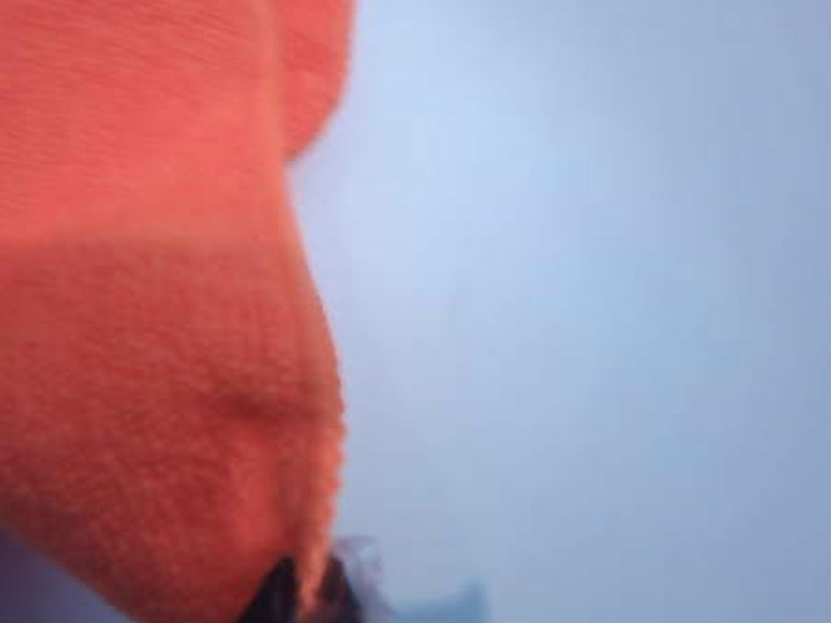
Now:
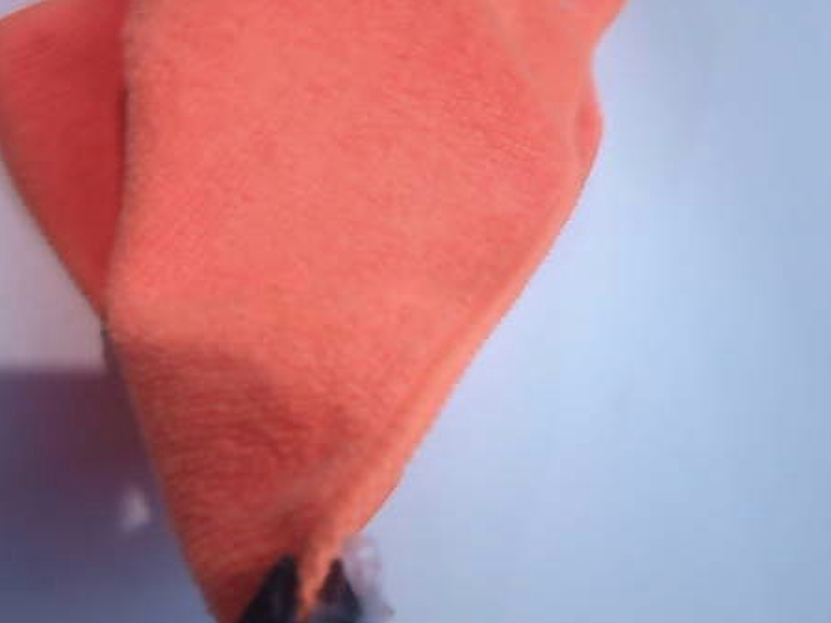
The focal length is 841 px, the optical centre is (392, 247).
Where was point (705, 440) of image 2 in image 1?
[568, 329]
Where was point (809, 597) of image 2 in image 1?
[723, 468]
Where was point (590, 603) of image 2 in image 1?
[450, 555]
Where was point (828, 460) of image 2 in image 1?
[725, 311]
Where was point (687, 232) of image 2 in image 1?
[505, 87]
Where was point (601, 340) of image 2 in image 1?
[412, 247]
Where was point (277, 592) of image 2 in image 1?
on the gripper
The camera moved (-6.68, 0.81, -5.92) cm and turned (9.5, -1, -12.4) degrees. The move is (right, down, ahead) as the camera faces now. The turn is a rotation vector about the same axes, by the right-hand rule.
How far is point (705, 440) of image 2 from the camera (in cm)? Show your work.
Same point in image 1: (568, 329)
Lens distortion: small
Corrected for the turn = (568, 329) rotated by (-9.5, 1, 12.4) degrees = (552, 512)
Parallax in x = 552 - 705 = -153 px
Pixels from centre = 552 - 392 = 160 px
Depth = (focal length × move right - pixels from centre × move ahead) / parallax = (841 × (-6.68) - 160 × (-5.92)) / (-153) = (-5617.88 - (-947.2)) / (-153) = -4670.68 / (-153) = 30.5 cm
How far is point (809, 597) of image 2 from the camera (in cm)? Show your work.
Same point in image 1: (723, 468)
Lens distortion: small
Corrected for the turn = (723, 468) rotated by (-9.5, 1, 12.4) degrees = (688, 701)
Parallax in x = 688 - 809 = -121 px
Pixels from centre = 688 - 392 = 296 px
Depth = (focal length × move right - pixels from centre × move ahead) / parallax = (841 × (-6.68) - 296 × (-5.92)) / (-121) = (-5617.88 - (-1752.32)) / (-121) = -3865.56 / (-121) = 31.9 cm
